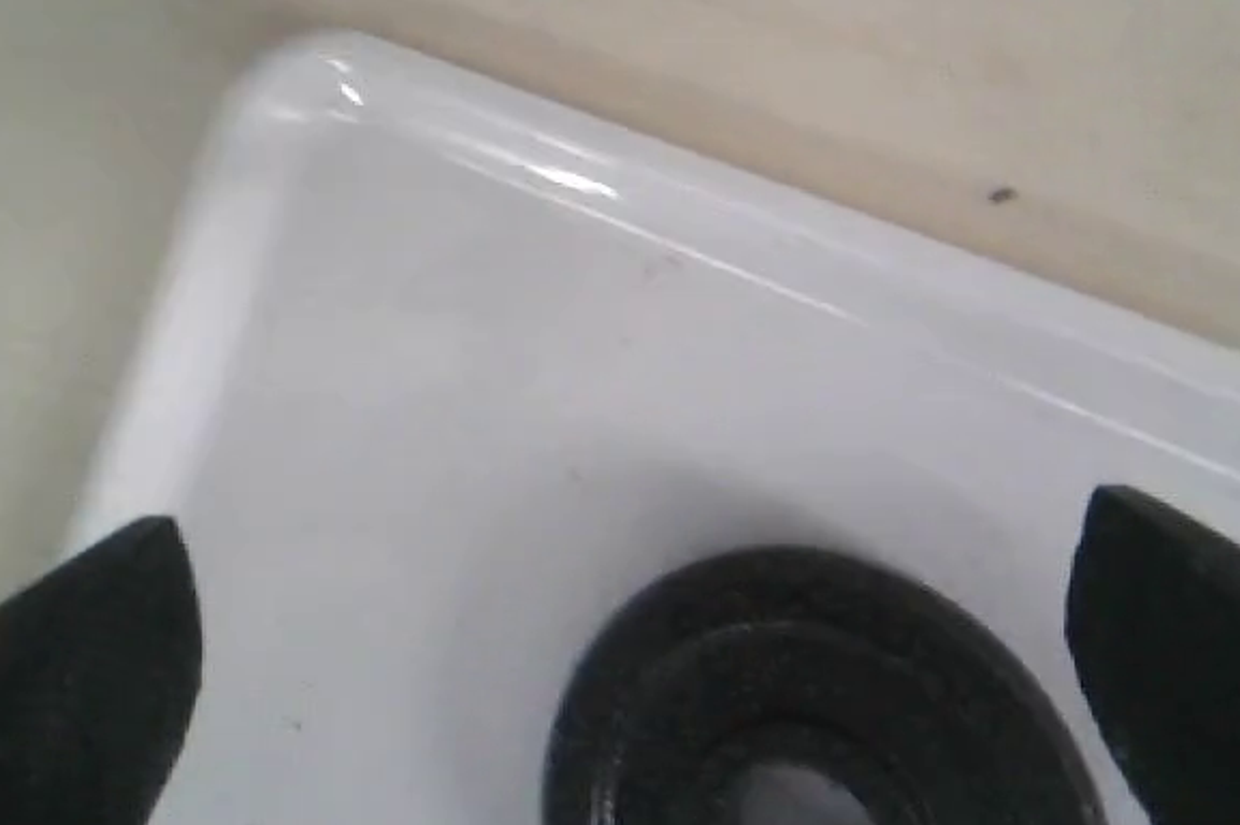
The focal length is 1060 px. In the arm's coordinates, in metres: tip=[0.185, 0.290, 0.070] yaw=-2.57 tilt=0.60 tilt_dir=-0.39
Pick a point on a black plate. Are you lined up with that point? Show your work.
Black plate: at (822, 735)
Going straight down, the gripper lands at: (767, 534)
Error right in the image ≈ 0.010 m
Error up in the image ≈ -0.031 m
Image right, in the arm's axes = (cos(yaw), sin(yaw)) = (cos(-2.57), sin(-2.57)) = (-0.841, -0.541)
Image up, in the arm's axes = (-sin(yaw), cos(yaw)) = (0.541, -0.841)
Move = error right × image right + error up × image up = 0.010 × (-0.841, -0.541) + (-0.031) × (0.541, -0.841) = (-0.025, 0.021) m
New position = tip + move = (0.185, 0.290) + (-0.025, 0.021) = (0.160, 0.311) m
Length of the move = √((-0.025)² + 0.021²) = 0.033 m
Lined up (within 0.02 m)? 0.033 ≥ 0.02, so no
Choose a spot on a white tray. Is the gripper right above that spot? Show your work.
White tray: at (437, 381)
Going straight down, the gripper lands at: (767, 534)
Error right in the image ≈ -0.070 m
Error up in the image ≈ 0.026 m
Image right, in the arm's axes = (cos(yaw), sin(yaw)) = (cos(-2.57), sin(-2.57)) = (-0.841, -0.541)
Image up, in the arm's axes = (-sin(yaw), cos(yaw)) = (0.541, -0.841)
Move = error right × image right + error up × image up = -0.070 × (-0.841, -0.541) + 0.026 × (0.541, -0.841) = (0.073, 0.016) m
New position = tip + move = (0.185, 0.290) + (0.073, 0.016) = (0.258, 0.306) m
Length of the move = √(0.073² + 0.016²) = 0.075 m
Lined up (within 0.02 m)? 0.075 ≥ 0.02, so no
